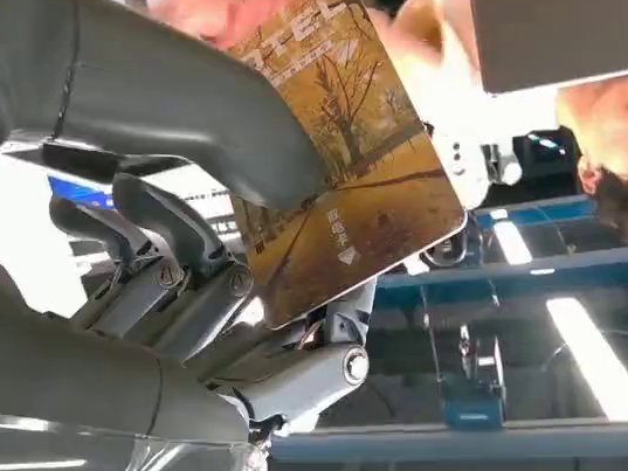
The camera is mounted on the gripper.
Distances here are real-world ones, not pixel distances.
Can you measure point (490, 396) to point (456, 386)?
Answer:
0.15 meters
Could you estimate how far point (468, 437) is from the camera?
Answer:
2.27 meters
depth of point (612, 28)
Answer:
0.23 meters
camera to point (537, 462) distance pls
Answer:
2.20 meters
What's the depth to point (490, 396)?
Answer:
2.10 meters
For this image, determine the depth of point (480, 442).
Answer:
2.25 meters
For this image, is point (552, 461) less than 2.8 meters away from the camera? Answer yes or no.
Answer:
Yes
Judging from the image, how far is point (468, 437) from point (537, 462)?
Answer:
0.31 meters
